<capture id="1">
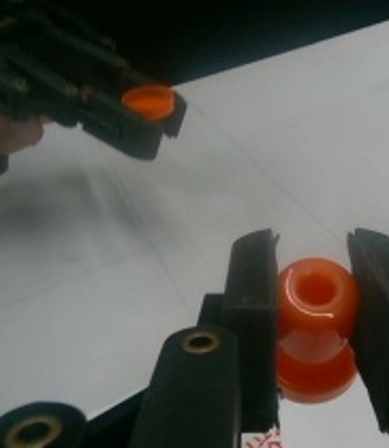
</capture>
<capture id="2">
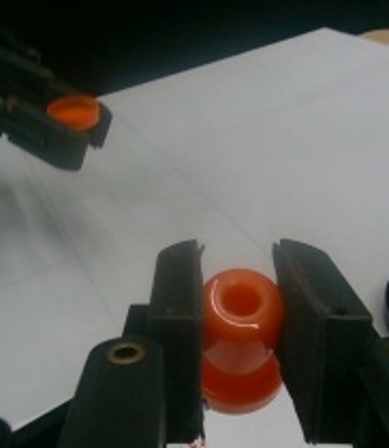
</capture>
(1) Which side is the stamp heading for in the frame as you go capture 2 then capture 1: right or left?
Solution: right
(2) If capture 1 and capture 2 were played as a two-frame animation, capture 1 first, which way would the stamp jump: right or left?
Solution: left
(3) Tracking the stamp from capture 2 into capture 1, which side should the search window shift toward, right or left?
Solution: right
